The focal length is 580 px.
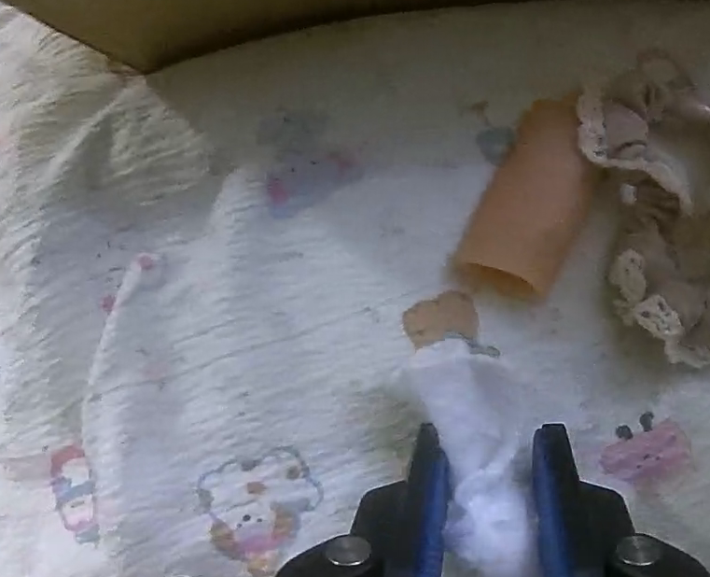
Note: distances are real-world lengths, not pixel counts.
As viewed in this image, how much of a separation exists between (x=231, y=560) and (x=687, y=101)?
0.528 feet

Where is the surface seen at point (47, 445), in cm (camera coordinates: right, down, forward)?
(-8.8, 4.2, 13.9)

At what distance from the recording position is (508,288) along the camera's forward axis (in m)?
0.133

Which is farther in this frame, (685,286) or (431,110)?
(431,110)

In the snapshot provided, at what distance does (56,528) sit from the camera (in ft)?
0.435

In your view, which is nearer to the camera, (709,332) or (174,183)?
(709,332)

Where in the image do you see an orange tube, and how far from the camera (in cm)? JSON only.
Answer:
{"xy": [520, 205], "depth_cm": 13.0}

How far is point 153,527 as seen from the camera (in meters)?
0.126

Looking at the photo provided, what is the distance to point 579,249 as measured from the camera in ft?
0.431

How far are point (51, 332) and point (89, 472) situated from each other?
0.037m

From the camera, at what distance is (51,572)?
0.126 m

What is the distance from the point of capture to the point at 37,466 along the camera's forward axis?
0.139 meters

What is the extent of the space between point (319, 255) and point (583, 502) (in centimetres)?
8.3

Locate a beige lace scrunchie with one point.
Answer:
[694,213]

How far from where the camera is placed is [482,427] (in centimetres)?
11.2

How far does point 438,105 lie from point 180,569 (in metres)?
0.133

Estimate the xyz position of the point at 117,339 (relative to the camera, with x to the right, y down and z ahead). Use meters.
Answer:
(-0.061, 0.012, 0.137)

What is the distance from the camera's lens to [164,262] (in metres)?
0.140

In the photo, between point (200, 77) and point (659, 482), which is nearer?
point (659, 482)
